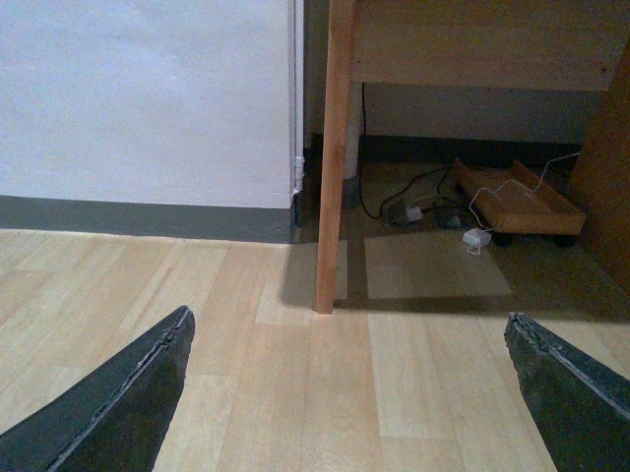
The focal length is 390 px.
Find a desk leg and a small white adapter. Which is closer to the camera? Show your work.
Desk leg: pixel (327, 238), depth ≈ 73.2 cm
Small white adapter: pixel (475, 236), depth ≈ 110.6 cm
Comparison: 73.2 < 110.6
Answer: desk leg
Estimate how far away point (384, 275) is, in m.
0.993
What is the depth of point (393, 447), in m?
0.608
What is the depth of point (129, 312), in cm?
86.5
